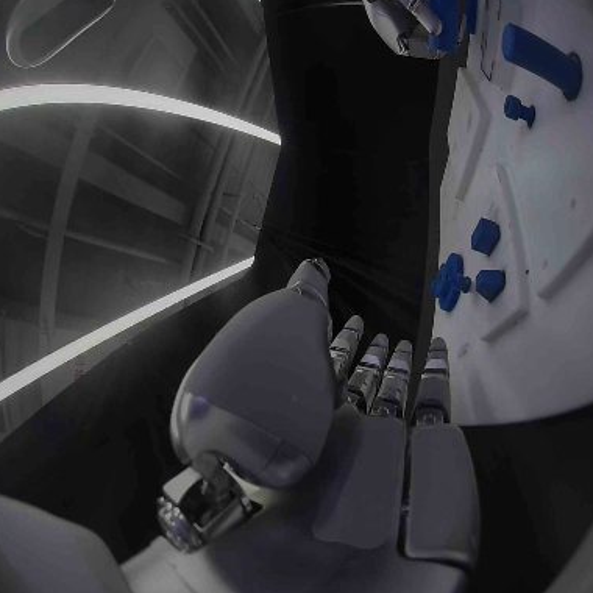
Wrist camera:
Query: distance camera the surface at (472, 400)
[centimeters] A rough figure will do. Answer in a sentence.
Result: The range from the camera to the surface at (472, 400) is 11 cm.
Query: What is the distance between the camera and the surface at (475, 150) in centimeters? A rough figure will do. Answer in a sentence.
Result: As far as I can tell, the surface at (475, 150) is 15 cm from the camera.
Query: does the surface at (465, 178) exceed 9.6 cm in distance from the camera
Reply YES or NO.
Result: YES
